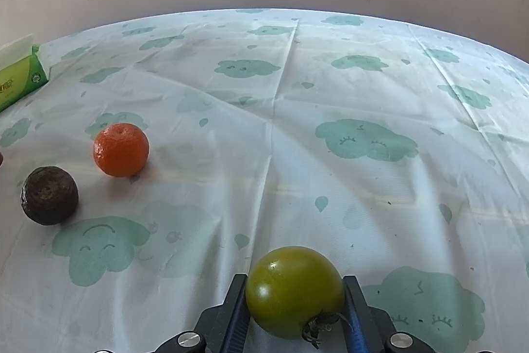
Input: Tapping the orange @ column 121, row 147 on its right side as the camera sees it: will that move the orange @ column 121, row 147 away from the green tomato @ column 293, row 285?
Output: yes
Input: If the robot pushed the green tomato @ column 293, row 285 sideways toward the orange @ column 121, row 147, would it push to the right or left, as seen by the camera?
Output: left
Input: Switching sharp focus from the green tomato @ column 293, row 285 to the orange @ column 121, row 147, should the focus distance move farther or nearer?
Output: farther
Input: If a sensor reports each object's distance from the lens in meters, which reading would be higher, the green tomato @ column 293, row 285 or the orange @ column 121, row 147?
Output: the orange
